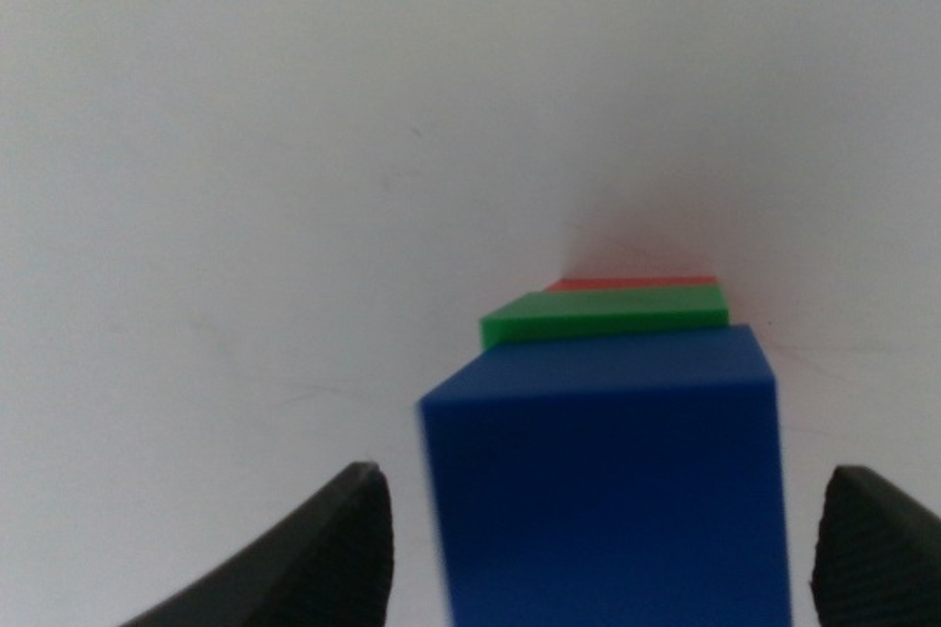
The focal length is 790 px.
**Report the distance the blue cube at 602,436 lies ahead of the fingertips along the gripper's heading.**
12 millimetres.

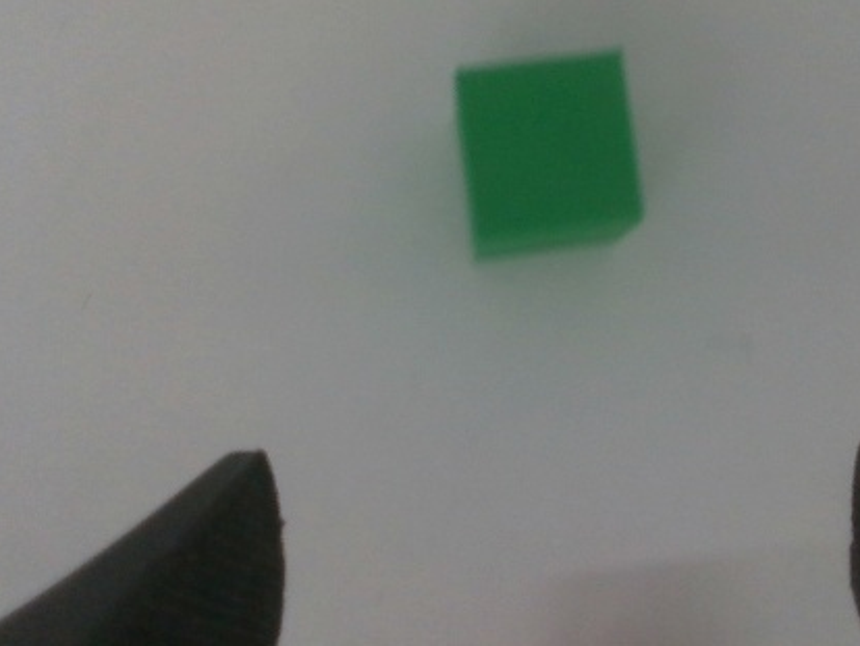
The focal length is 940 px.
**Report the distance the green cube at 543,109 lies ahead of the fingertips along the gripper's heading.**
157 millimetres.

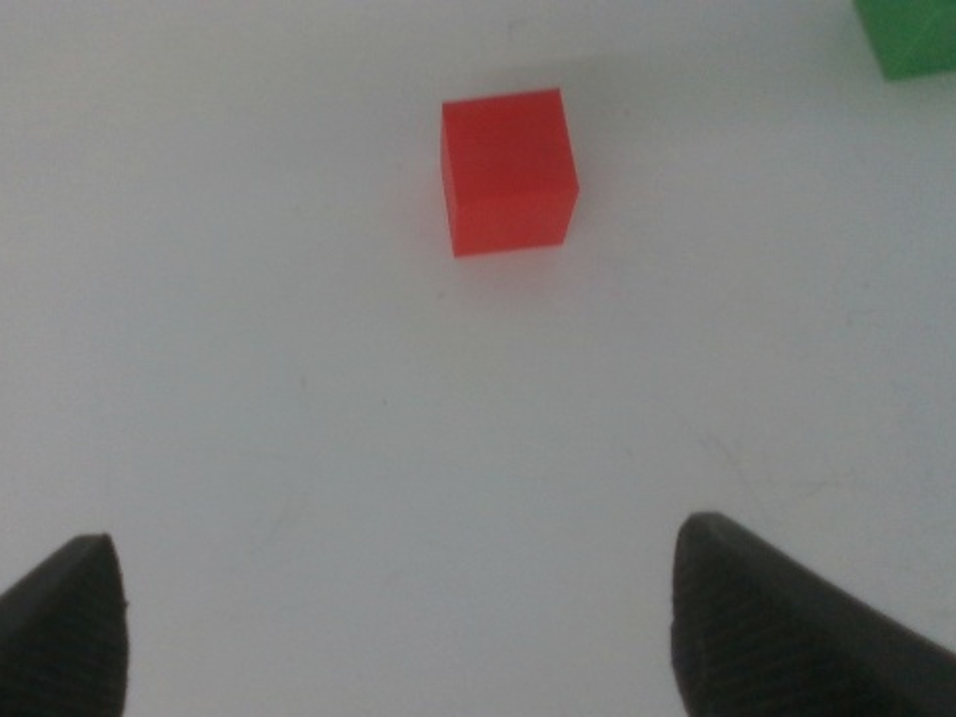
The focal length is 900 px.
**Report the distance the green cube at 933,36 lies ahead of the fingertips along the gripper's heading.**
311 millimetres.

